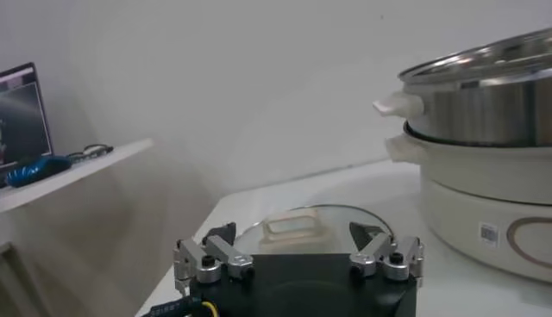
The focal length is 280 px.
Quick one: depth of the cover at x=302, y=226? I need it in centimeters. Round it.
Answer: approximately 43 cm
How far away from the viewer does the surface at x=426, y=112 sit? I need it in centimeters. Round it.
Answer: approximately 31 cm
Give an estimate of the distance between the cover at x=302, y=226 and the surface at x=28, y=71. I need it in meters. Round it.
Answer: approximately 0.77 m
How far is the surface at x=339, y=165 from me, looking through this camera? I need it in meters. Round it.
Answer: approximately 0.73 m
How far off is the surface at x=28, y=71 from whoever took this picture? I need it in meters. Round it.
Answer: approximately 0.69 m
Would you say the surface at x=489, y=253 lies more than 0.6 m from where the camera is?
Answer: nope
